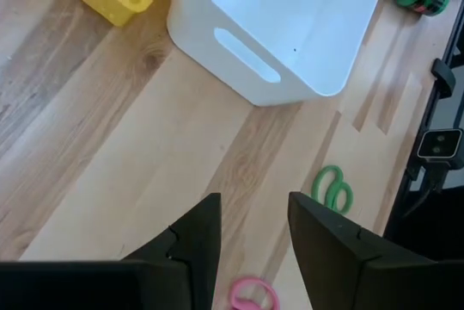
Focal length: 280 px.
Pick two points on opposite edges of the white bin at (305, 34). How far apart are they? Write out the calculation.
Physical span ≈ 13.6 cm
Edge pixels: (186, 52), (357, 52)
Apparent span = 357 - 186 = 171 px
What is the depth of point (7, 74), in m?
0.181
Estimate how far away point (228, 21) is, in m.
0.168
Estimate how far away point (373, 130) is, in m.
0.344
